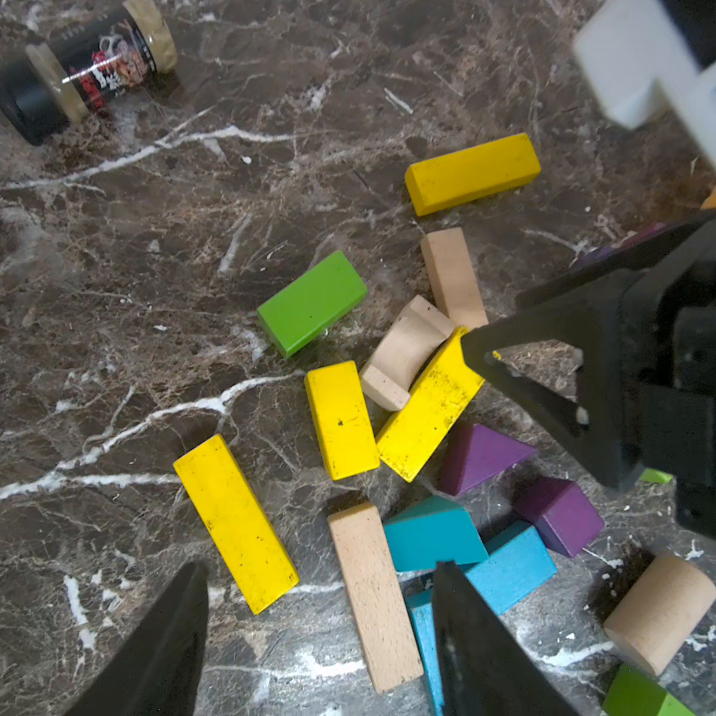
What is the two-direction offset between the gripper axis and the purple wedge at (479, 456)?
The in-plane displacement from the gripper axis to the purple wedge at (479, 456) amounts to 9.1 cm right and 6.3 cm down.

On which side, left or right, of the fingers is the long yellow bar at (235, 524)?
The long yellow bar at (235, 524) lies to the gripper's left.

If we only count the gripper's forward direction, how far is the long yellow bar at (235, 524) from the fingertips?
Along the gripper's pointing direction, the long yellow bar at (235, 524) lies ahead of the fingertips by 9.7 cm.

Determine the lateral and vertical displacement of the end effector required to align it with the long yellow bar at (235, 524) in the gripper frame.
The sideways and vertical offset from the gripper's axis to the long yellow bar at (235, 524) is 4.6 cm left and 9.0 cm down.

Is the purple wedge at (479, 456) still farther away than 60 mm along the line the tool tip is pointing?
Yes.

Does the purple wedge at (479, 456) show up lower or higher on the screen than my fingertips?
The purple wedge at (479, 456) is higher in the image.

